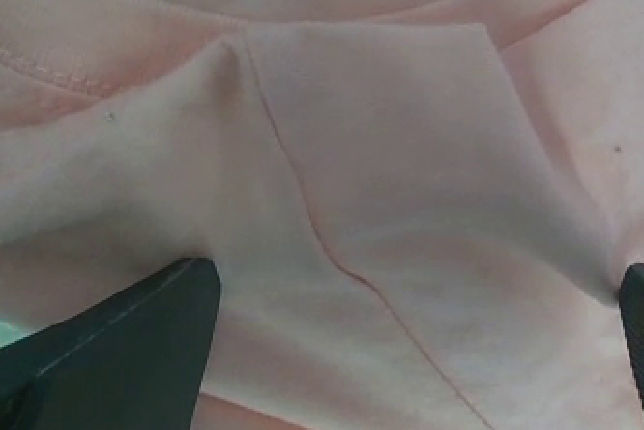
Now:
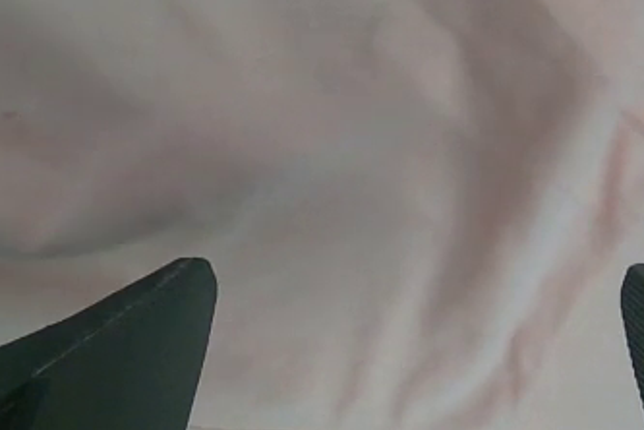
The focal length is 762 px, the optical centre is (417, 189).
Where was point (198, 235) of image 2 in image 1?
out of view
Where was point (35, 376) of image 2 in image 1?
on the gripper
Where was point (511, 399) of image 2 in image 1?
out of view
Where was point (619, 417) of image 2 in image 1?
out of view
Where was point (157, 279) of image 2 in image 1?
on the gripper
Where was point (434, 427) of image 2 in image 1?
out of view
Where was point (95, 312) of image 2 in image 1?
on the gripper
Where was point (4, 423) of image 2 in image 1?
on the gripper
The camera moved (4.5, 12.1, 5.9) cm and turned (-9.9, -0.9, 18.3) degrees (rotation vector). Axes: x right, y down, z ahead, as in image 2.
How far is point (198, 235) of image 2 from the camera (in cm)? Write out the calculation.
In image 1: out of view, so can't triangulate
Estimated depth ≈ 17.3 cm
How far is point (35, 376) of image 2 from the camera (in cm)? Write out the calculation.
In image 1: it moves with the camera, so can't triangulate
Estimated depth ≈ 8.8 cm
